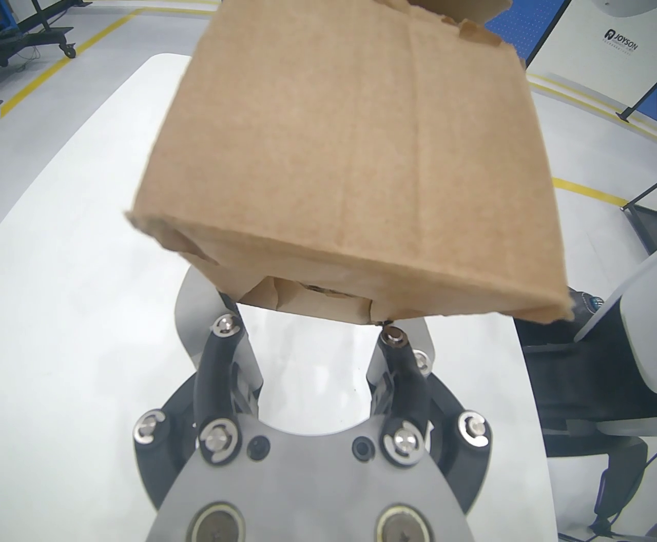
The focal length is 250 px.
The squared-up brown cardboard carton located at column 349, row 169 is at a depth of 47 millimeters.
From the viewpoint of this photo, the spot at column 128, row 345 is 206 millimeters away.
Seen from the camera, the spot at column 84, row 456 lies at a depth of 163 millimeters.
Measured in 3D, the distance from the squared-up brown cardboard carton located at column 349, row 169 to the spot at column 84, row 456 is 261 millimeters.
